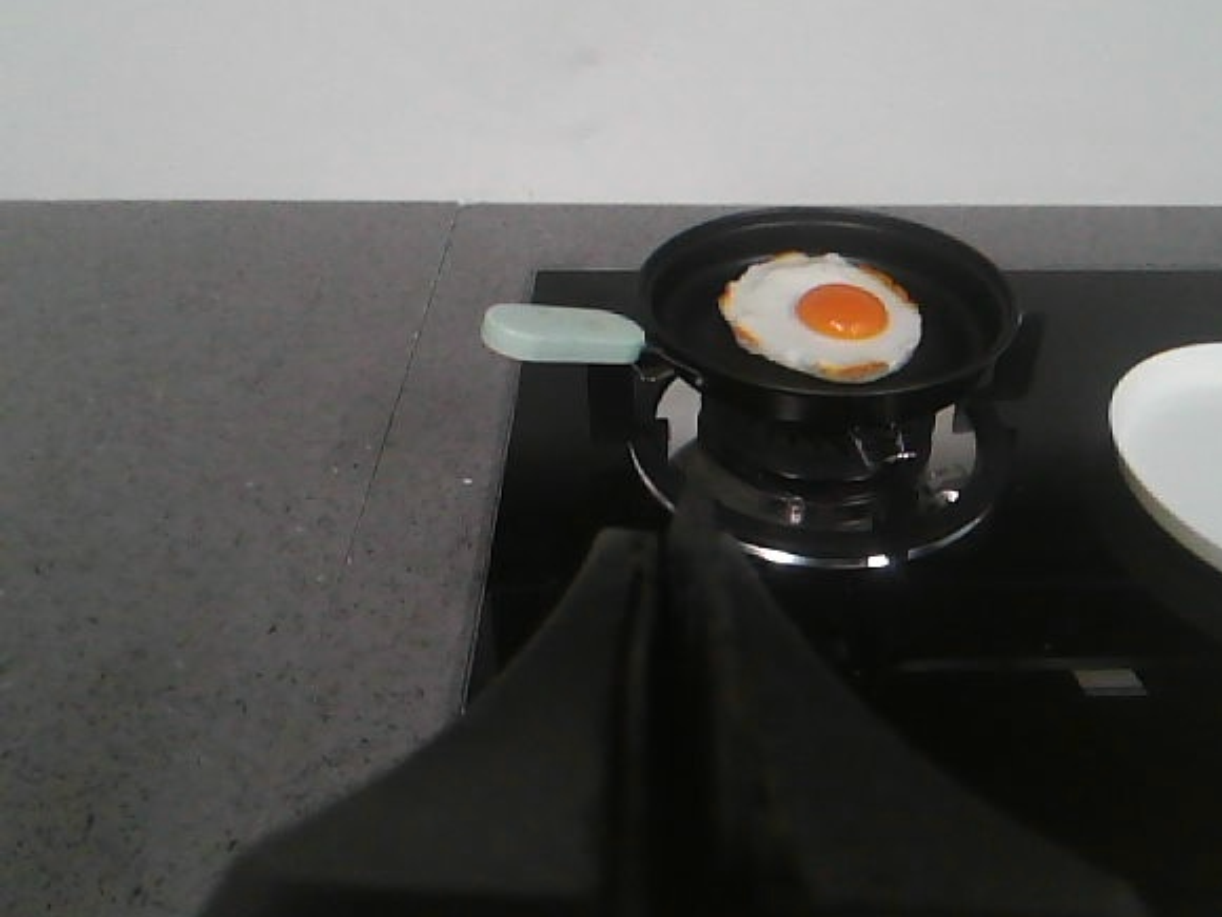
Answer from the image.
Input: the fried egg or the pale handle nearer to camera
Output: The pale handle
Input: length the pale handle please
Output: About 0.061 meters
